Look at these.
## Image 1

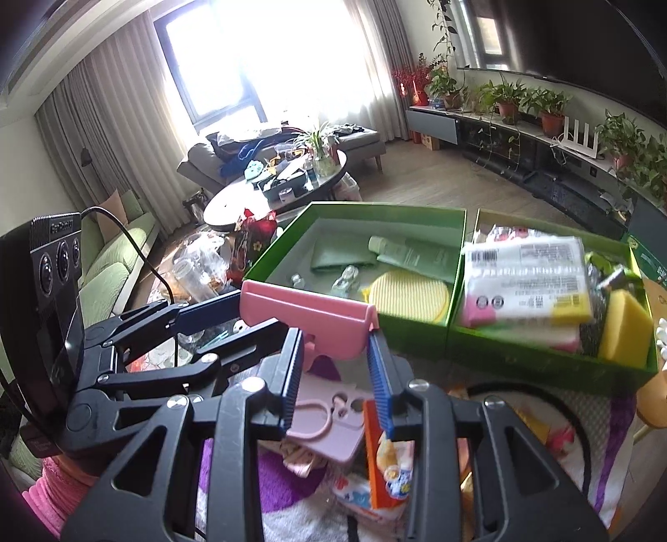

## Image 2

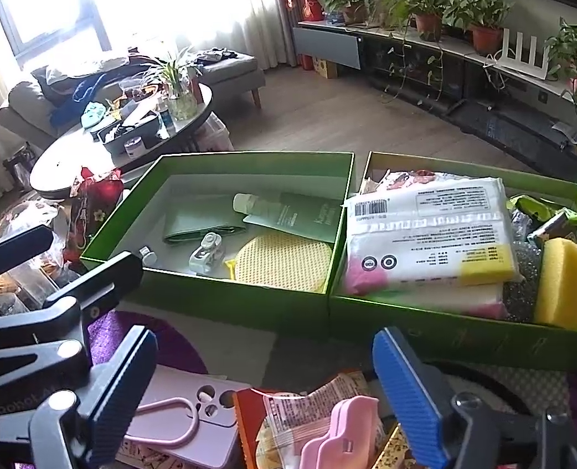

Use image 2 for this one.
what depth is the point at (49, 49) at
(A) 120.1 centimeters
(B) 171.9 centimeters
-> B
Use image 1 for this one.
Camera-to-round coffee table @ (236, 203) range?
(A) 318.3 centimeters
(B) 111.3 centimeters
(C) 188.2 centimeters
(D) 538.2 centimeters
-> B
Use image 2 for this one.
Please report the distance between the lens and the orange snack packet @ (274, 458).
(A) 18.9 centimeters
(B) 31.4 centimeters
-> A
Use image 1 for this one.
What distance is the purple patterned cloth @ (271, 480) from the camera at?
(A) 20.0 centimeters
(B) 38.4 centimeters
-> A
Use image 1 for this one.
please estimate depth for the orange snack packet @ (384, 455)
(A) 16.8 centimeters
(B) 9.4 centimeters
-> A
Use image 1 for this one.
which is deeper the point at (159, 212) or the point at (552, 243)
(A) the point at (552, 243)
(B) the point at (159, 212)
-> B
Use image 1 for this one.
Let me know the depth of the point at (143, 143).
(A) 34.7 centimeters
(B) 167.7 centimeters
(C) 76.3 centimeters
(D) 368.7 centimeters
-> B
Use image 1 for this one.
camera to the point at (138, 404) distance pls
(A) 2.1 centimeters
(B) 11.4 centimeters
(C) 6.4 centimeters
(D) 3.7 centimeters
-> C
